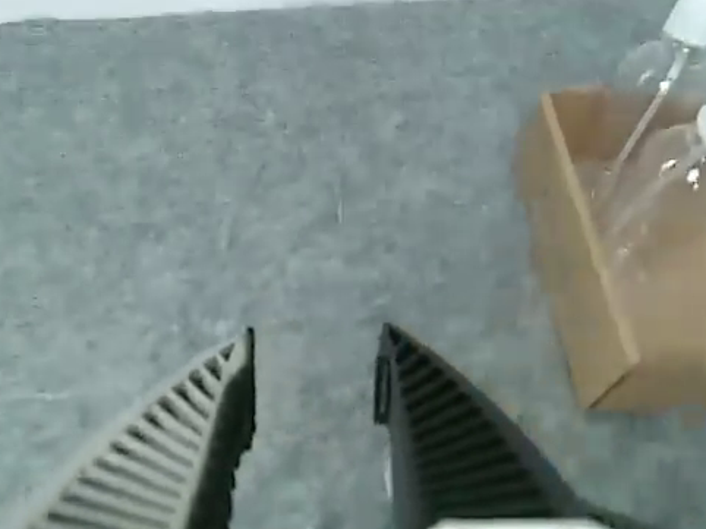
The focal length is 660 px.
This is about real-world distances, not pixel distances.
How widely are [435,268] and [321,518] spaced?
4.65 inches

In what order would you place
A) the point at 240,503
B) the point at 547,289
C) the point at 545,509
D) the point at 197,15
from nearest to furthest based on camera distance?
1. the point at 545,509
2. the point at 240,503
3. the point at 547,289
4. the point at 197,15

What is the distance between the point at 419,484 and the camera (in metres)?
0.09

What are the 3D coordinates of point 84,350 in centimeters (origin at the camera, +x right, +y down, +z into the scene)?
(-11.2, 3.6, 27.2)

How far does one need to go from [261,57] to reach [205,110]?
0.163 feet

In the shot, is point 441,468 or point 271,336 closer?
point 441,468

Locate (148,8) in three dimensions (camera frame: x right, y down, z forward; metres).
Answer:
(-0.130, -0.163, 0.414)

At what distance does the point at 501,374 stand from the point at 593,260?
6.1 centimetres

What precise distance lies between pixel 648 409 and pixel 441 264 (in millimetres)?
103

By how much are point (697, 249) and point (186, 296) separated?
24.6cm

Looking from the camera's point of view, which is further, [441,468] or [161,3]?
[161,3]

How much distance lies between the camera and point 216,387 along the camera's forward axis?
0.10 m

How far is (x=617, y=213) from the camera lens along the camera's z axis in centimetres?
33.6

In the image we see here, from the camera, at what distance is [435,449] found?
96 mm

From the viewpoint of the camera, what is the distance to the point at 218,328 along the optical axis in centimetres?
28.0

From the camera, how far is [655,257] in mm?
326

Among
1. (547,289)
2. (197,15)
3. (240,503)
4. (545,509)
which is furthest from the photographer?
(197,15)

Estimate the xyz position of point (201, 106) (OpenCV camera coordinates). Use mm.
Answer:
(-80, -83, 344)

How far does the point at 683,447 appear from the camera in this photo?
273mm

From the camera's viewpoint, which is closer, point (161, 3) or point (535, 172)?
point (535, 172)

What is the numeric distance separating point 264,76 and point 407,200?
111mm

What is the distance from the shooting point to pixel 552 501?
84mm

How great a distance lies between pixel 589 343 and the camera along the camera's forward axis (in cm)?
27.9
